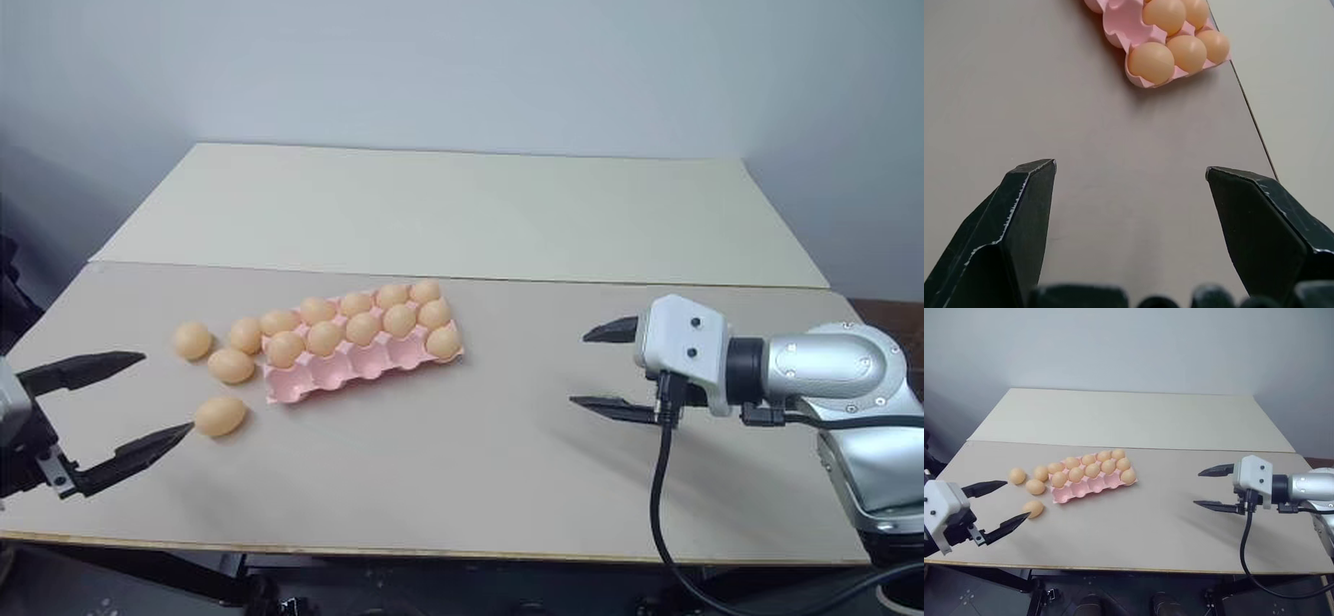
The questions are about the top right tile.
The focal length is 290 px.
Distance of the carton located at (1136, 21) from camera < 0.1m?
no
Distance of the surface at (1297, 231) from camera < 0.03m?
no
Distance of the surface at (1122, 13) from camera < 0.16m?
no
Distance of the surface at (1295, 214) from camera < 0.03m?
no
